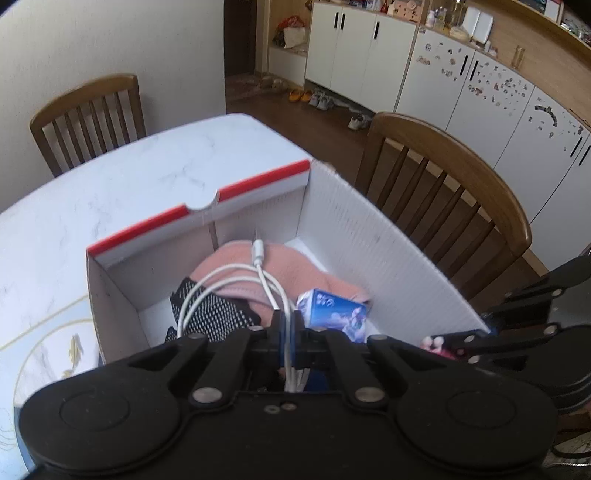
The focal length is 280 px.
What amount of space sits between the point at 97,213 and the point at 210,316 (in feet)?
0.86

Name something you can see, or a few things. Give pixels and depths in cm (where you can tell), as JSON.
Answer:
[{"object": "coiled white USB cable", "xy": [236, 280]}, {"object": "white marble table", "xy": [129, 177], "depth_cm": 35.1}]

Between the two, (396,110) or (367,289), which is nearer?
(367,289)

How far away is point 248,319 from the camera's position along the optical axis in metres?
0.17

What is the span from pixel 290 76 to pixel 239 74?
544 millimetres

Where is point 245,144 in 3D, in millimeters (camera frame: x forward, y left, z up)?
(412, 77, 174)

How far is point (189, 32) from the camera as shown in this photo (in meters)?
0.73

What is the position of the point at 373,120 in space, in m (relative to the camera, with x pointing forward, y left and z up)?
(0.547, -0.178, 0.298)

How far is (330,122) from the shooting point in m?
1.87

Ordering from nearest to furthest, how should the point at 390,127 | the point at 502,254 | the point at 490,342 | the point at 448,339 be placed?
1. the point at 490,342
2. the point at 448,339
3. the point at 502,254
4. the point at 390,127

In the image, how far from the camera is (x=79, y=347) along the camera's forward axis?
0.20 m

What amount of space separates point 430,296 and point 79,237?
0.40 m

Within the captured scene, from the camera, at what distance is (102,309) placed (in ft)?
0.47

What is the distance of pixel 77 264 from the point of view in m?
0.26

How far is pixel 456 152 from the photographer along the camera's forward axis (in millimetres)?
456

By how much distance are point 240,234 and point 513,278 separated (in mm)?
1586

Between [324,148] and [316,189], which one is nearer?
[316,189]

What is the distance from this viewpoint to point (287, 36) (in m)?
1.90
